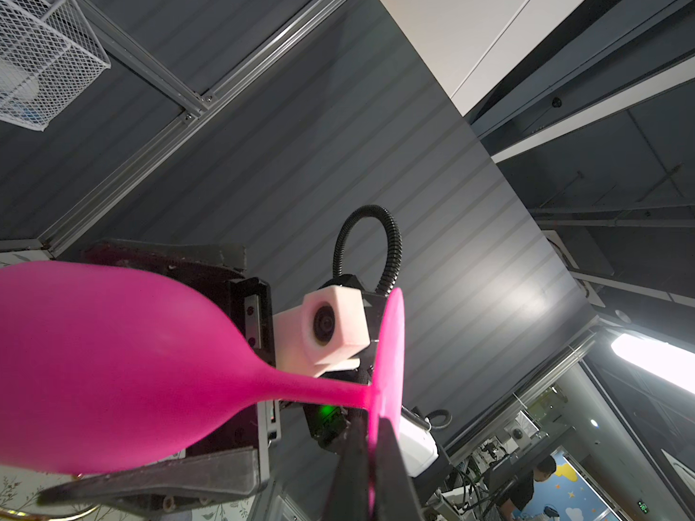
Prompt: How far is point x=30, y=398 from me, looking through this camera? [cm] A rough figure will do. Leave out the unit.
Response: 11

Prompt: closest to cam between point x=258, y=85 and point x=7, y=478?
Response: point x=7, y=478

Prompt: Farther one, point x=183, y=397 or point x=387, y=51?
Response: point x=387, y=51

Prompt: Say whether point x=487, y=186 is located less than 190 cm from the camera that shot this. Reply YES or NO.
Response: YES

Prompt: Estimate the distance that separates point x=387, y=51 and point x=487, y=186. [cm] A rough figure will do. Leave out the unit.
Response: 39

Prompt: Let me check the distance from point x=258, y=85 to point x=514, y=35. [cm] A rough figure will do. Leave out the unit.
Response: 194

